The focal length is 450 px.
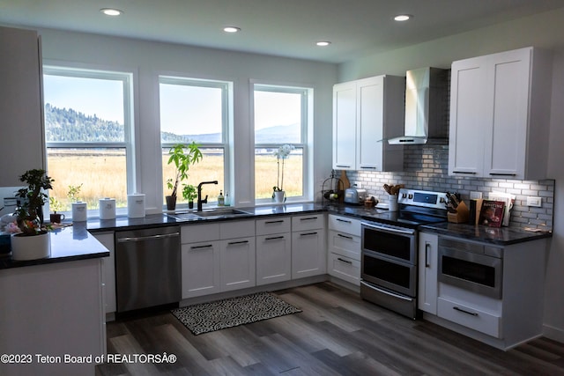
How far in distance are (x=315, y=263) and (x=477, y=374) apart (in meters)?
2.33

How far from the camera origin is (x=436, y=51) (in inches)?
181

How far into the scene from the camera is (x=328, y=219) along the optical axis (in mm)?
5230

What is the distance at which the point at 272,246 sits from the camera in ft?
16.1

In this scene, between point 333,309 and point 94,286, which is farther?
point 333,309

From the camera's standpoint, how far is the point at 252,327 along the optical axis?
157 inches

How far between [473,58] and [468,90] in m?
0.27

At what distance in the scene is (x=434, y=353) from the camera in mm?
3459

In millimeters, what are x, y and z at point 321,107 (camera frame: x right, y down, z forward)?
(503, -1028, 5820)

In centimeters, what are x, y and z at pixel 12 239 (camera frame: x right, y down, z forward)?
(-149, 29, 252)

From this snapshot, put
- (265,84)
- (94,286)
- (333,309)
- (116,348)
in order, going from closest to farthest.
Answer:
(94,286) → (116,348) → (333,309) → (265,84)

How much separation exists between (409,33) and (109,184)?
131 inches

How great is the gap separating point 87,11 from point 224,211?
7.89 feet

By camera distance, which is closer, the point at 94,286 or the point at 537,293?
the point at 94,286

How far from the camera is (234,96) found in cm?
517

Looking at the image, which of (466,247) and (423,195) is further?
(423,195)

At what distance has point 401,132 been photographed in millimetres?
4965

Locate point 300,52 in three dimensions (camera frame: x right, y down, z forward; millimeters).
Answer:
(206, -1549, 5180)

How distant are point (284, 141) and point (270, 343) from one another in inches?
110

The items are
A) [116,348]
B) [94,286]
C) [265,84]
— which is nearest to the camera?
[94,286]

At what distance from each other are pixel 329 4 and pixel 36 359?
121 inches

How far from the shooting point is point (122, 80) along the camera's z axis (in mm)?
4617

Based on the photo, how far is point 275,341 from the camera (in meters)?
3.70
